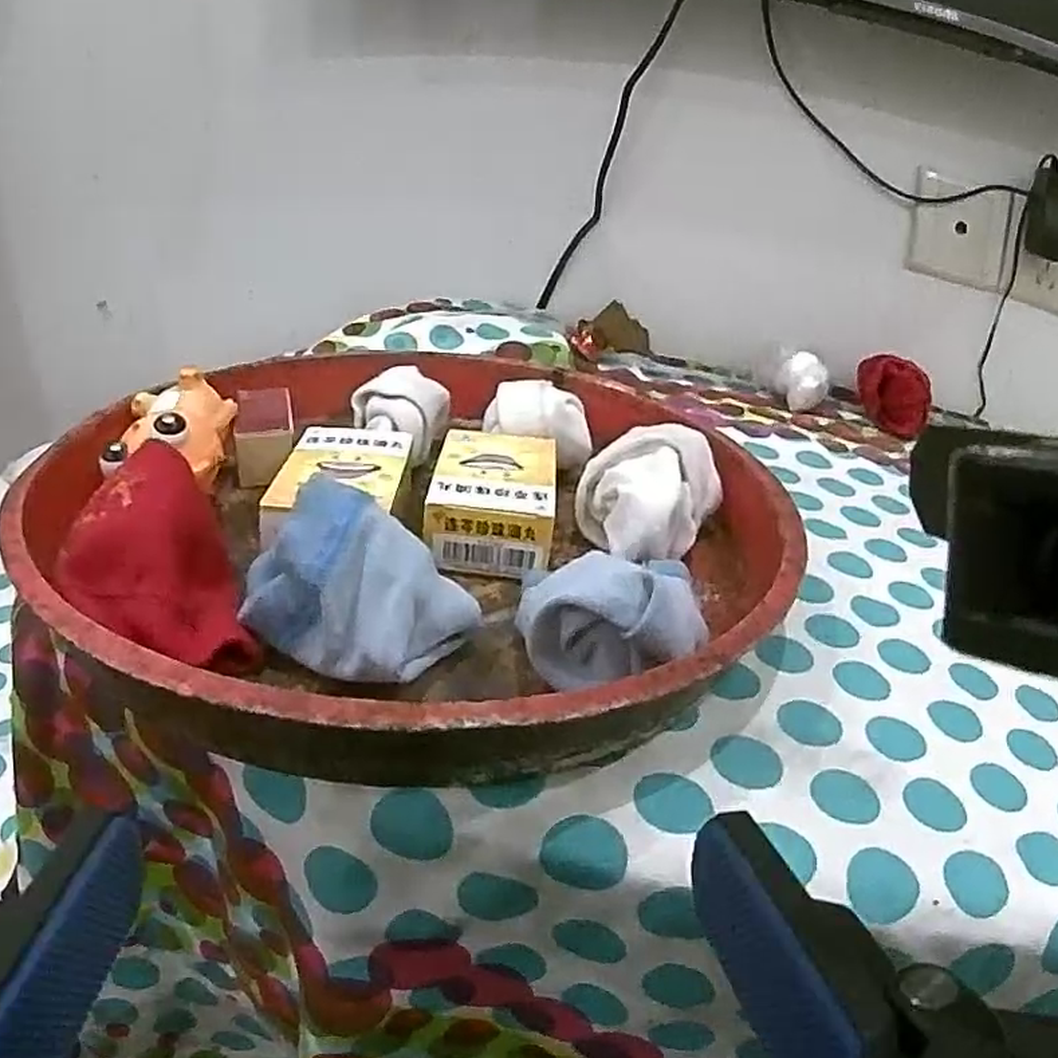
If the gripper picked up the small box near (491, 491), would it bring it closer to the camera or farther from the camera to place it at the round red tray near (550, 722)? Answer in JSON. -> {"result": "closer"}
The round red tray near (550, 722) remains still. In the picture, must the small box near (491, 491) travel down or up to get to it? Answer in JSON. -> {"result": "down"}
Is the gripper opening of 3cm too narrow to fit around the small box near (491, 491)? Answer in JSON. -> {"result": true}
